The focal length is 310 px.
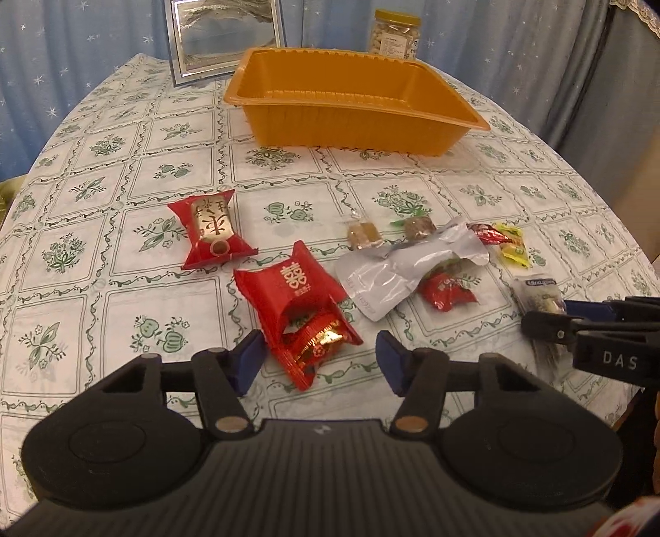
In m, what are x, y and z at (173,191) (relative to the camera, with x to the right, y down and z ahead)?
(-0.132, -0.062, 0.247)

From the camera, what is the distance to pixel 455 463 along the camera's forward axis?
4.5 cm

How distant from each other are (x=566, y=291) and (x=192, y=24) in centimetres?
60.6

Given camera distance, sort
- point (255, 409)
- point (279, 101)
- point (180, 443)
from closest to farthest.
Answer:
1. point (180, 443)
2. point (255, 409)
3. point (279, 101)

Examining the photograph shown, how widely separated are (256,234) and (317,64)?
30.3 centimetres

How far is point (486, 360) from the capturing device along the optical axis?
0.08m

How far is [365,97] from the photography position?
1.339ft

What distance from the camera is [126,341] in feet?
0.52

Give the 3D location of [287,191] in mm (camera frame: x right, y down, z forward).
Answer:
(-29, -60, 258)

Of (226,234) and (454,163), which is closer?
(226,234)

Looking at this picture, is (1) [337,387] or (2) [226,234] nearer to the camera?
(1) [337,387]

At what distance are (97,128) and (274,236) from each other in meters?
0.34

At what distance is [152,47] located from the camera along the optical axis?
0.53 metres

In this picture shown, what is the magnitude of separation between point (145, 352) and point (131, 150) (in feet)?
0.82

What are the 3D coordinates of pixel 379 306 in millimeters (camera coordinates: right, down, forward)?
(36, 28, 186)

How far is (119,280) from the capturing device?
0.601 feet

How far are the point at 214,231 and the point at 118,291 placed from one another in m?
0.08

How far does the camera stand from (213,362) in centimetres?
9.0

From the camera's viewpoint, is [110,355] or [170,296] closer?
[110,355]

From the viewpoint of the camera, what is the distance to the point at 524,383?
7.0 centimetres

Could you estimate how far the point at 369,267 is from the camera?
0.20m

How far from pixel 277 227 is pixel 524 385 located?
0.635 ft

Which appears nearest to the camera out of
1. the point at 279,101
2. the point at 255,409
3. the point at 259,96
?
the point at 255,409
